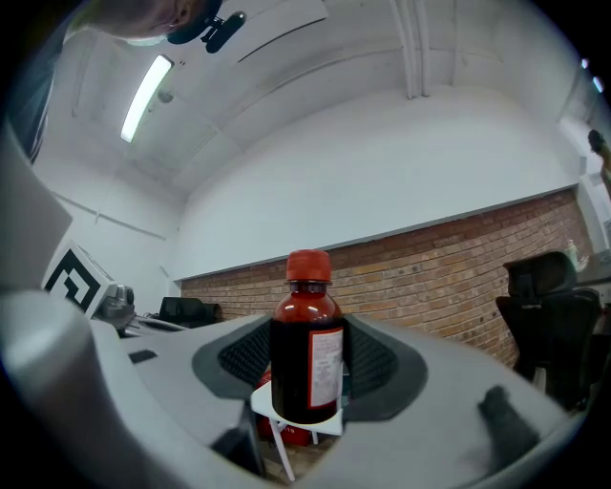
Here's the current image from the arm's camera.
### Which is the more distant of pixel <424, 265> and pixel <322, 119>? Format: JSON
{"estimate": "pixel <322, 119>"}

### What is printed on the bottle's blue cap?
The cap is red, not blue.

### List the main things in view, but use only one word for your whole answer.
bottle

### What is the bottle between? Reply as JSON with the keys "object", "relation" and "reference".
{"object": "bottle", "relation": "between", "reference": "dark gripper jaws"}

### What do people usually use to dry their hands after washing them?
A towel

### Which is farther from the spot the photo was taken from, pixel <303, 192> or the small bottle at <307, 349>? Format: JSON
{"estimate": "pixel <303, 192>"}

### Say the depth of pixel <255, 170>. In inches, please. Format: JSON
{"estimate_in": 58.2}

